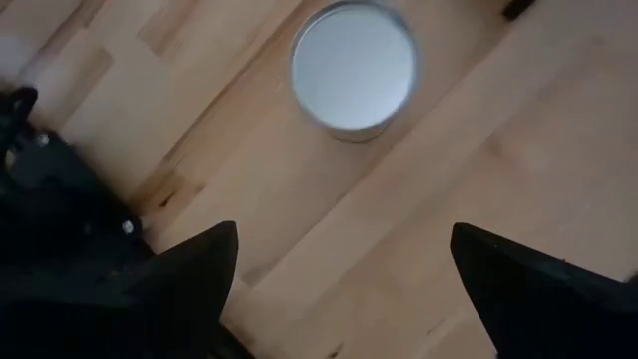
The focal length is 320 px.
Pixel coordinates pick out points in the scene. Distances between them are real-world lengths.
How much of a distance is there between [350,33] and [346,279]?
196mm

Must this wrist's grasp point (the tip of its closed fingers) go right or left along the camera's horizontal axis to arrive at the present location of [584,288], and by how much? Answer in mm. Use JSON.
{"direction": "right", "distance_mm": 42}

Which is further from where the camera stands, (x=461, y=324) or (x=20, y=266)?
(x=461, y=324)

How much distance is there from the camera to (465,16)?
0.852 feet

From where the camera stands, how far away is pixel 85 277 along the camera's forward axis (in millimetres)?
262

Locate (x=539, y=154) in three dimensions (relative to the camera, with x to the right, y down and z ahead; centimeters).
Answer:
(17.8, -2.3, 26.0)

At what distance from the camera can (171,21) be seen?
10.85 inches

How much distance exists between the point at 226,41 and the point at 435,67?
176 millimetres

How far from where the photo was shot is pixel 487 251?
8.7 centimetres

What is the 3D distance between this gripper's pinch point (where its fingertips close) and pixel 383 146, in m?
0.173

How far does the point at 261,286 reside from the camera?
0.284 meters

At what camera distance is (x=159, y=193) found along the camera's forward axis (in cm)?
28.8

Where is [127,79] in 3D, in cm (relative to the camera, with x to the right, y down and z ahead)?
(-17.1, -9.1, 28.2)

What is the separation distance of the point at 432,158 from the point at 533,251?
194 mm

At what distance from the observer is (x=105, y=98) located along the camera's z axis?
28.4cm

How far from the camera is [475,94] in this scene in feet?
0.862

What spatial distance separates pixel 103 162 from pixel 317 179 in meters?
0.196

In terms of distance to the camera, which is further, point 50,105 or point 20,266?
point 50,105

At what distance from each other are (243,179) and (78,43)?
190mm

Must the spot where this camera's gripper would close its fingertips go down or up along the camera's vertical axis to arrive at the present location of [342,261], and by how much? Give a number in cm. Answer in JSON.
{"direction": "down", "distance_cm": 4.9}

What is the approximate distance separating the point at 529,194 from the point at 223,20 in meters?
0.293

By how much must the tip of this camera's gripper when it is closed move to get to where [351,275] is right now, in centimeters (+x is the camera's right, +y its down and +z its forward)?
(1.6, 6.1, 16.8)

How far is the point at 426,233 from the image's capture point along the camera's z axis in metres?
0.270

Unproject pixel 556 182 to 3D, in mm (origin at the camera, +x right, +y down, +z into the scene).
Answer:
(191, 0, 259)
